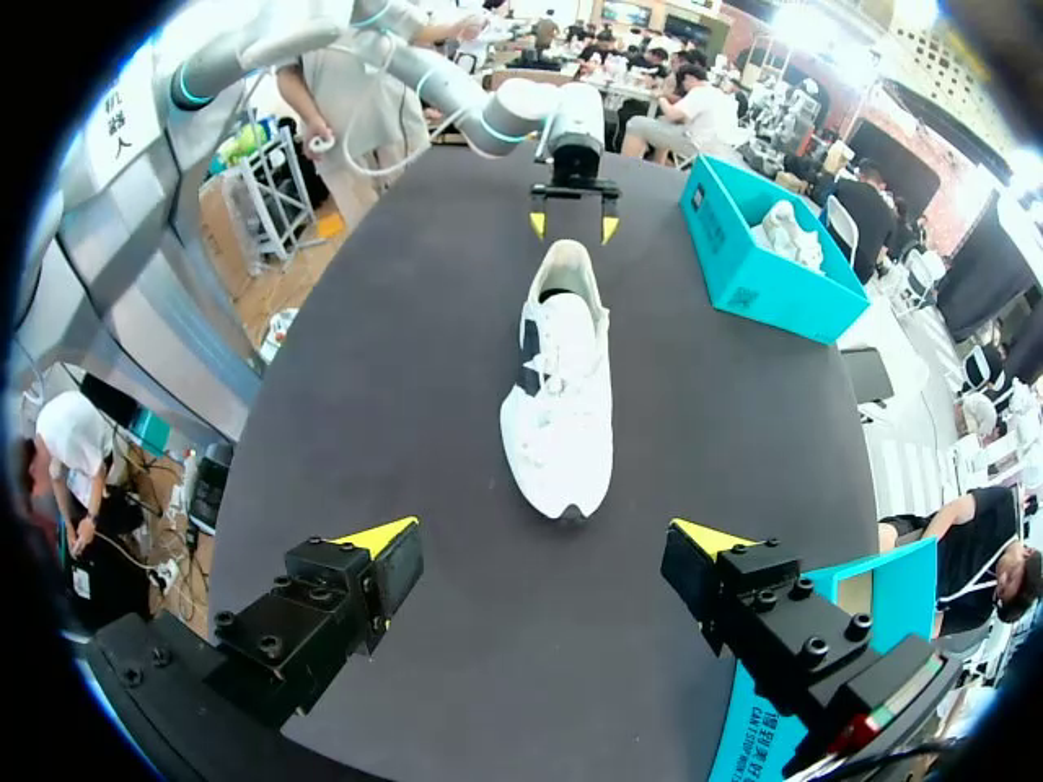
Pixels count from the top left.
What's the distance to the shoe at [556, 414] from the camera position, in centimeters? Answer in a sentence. From the viewpoint of this photo, the shoe at [556, 414] is 30.3 cm away.
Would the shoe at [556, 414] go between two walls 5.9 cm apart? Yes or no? no
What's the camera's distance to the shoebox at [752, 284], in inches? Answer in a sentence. Measured from the camera, the shoebox at [752, 284] is 16.9 in away.
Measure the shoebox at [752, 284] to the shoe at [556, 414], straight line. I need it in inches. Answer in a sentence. The shoe at [556, 414] lies at a distance from the shoebox at [752, 284] of about 14.9 in.
